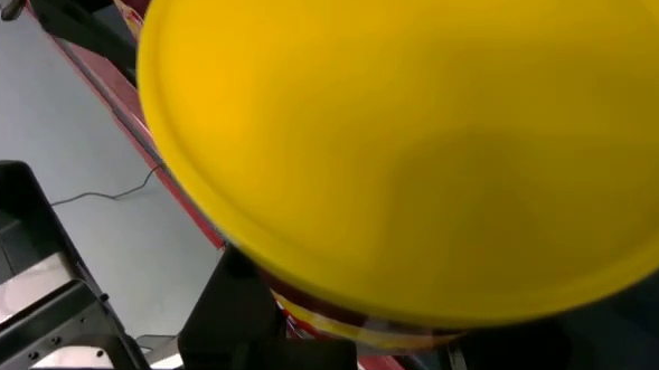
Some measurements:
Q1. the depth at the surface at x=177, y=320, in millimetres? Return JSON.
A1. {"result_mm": 1180}

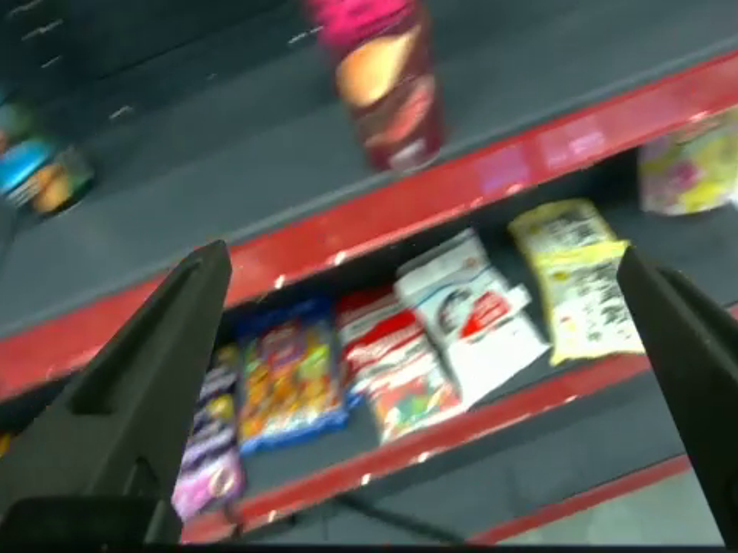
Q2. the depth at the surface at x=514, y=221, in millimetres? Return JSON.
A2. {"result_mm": 845}

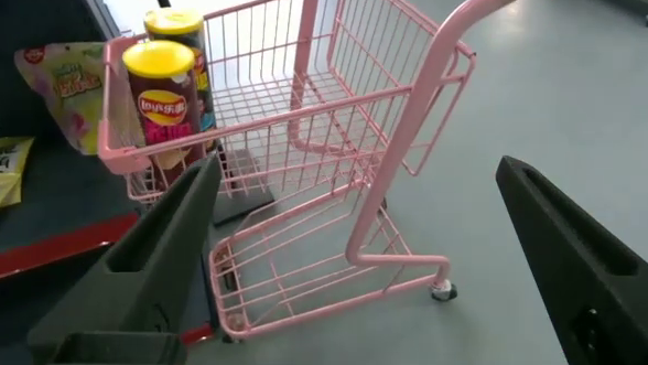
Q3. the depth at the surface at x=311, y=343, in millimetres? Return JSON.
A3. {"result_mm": 987}

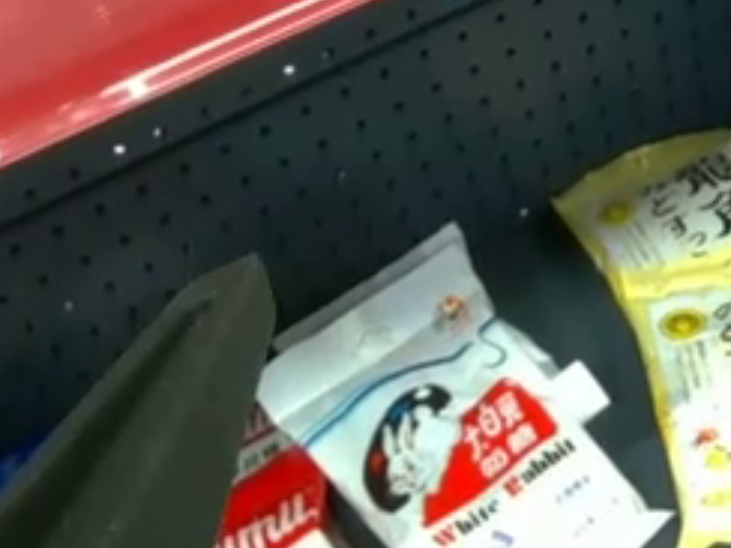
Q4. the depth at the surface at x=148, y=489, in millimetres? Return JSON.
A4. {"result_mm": 96}

